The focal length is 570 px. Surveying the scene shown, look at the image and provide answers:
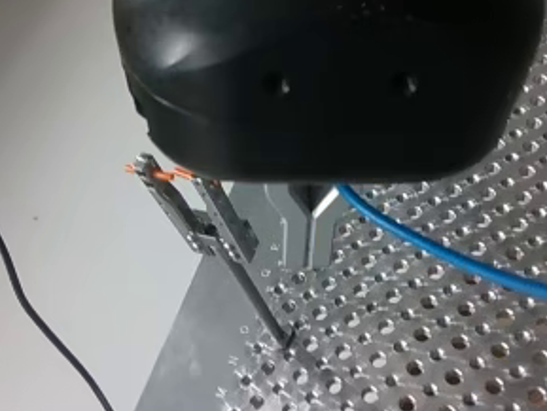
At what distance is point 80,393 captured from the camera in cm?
112.8

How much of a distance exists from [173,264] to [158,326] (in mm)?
147

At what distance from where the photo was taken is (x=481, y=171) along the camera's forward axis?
37.1 cm

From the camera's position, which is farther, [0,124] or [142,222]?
[0,124]

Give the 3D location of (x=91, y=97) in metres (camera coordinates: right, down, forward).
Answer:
(-0.527, -0.312, 1.676)

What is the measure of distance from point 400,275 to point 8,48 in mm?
1979

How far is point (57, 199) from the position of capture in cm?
146.6

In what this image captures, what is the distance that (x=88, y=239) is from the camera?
1357 mm

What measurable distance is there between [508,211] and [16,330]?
1.183 metres

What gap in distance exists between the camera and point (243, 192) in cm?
41.4

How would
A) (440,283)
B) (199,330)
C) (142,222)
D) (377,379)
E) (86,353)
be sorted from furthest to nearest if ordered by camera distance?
(142,222), (86,353), (199,330), (440,283), (377,379)

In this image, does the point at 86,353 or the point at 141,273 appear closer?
the point at 86,353

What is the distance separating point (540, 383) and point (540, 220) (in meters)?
0.098

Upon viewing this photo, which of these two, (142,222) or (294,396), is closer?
(294,396)

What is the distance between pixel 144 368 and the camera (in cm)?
112.5

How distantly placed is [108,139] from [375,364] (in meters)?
1.352

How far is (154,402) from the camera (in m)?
0.337

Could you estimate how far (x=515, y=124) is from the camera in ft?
1.265

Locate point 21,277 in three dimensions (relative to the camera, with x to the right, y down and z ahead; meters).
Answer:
(-0.591, 0.169, 1.342)

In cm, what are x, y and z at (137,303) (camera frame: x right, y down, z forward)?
(-29.1, 21.0, 121.7)

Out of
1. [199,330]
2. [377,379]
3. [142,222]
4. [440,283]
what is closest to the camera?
[377,379]

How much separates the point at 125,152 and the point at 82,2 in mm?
803

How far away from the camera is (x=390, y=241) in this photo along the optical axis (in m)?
0.358
